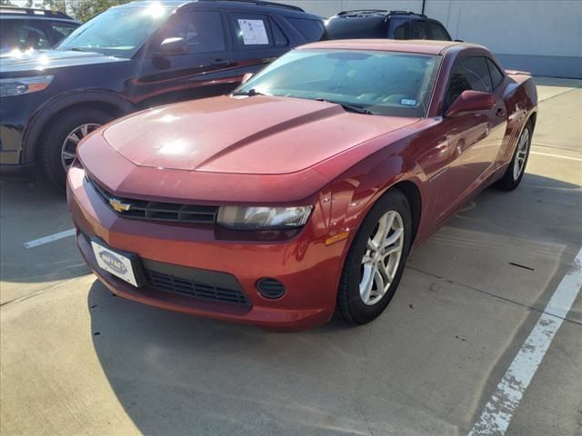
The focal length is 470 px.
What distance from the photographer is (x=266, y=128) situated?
2.57 meters

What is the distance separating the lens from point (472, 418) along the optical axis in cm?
200

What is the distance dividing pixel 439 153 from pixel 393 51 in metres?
1.01

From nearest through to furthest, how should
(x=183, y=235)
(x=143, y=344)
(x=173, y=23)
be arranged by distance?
(x=183, y=235) → (x=143, y=344) → (x=173, y=23)

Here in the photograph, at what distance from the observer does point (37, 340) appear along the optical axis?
2.49 metres

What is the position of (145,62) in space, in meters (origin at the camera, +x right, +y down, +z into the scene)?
(-1.43, -1.53, 4.58)

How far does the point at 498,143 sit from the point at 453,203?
933 millimetres

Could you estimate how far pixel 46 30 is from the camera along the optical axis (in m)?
7.19

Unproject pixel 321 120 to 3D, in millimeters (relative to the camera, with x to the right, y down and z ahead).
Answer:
(178, -571, 2732)

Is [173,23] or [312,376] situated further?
[173,23]

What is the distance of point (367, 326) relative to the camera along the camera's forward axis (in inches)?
101

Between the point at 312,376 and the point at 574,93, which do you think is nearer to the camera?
the point at 312,376

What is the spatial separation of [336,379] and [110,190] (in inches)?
54.7

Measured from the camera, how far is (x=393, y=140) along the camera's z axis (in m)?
2.46

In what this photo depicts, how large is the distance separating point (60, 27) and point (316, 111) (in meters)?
6.34

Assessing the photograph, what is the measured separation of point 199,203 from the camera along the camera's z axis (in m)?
2.00

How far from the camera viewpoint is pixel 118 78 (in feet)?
14.5

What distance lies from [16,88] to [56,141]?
52cm

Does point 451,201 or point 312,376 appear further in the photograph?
point 451,201

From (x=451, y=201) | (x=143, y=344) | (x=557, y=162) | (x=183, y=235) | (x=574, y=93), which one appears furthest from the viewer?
(x=574, y=93)

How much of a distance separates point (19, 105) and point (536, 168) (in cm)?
560

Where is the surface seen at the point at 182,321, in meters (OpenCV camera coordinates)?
(-0.61, 0.58, 2.62)

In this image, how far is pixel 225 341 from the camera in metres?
2.46
